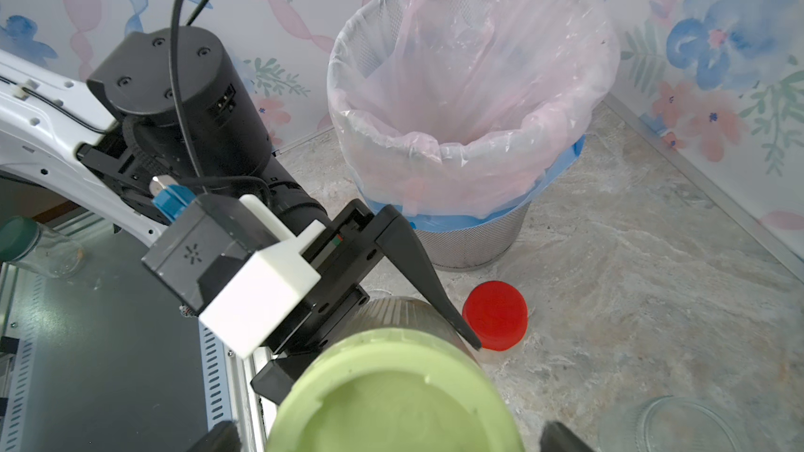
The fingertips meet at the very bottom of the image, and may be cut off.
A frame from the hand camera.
> State the distance between the gripper fingertips and the red lid. Give it in centimeters. Round it. Digits only.
28
